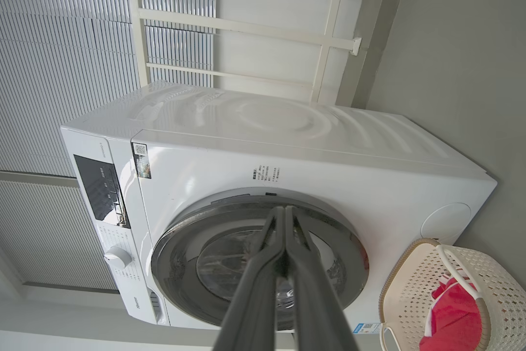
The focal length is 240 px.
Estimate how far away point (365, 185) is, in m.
0.470
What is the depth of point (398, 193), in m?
0.480
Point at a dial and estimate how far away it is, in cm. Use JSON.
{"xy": [118, 256], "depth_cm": 56.5}
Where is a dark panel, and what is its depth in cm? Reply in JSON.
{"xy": [100, 187], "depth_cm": 47.4}
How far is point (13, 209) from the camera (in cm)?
176.7
